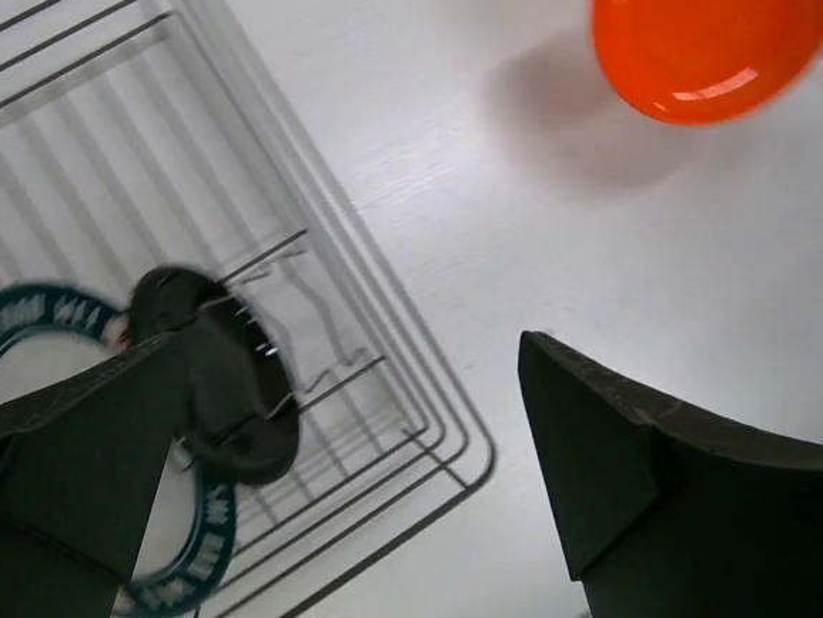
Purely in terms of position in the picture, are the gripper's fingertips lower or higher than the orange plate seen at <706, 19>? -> lower
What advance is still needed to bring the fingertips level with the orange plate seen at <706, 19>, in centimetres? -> 30.8cm
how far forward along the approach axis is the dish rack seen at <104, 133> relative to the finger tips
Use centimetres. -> 27.2cm
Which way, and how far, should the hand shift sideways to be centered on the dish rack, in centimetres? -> 19.4cm left
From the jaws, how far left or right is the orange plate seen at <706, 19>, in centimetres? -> 24.4cm right
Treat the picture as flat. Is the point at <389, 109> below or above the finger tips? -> above
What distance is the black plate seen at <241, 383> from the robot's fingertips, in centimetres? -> 22.4cm
